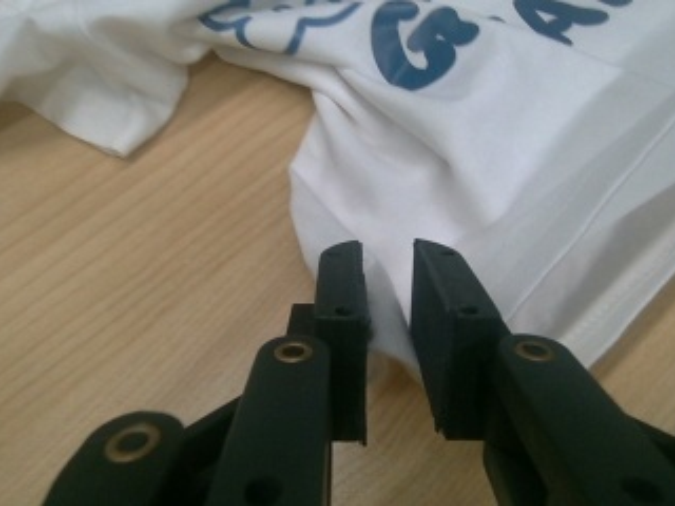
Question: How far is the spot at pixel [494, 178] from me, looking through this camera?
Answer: Its depth is about 5.8 inches.

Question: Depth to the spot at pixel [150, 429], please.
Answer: 2.3 inches or so.

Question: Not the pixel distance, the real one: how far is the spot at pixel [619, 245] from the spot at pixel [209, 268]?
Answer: 5.0 inches or so.

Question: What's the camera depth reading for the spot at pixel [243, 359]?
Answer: Somewhere near 5.6 inches.

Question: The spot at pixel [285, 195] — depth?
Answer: Maybe 6.7 inches.

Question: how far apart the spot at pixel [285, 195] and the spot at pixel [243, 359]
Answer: They're about 2.4 inches apart.

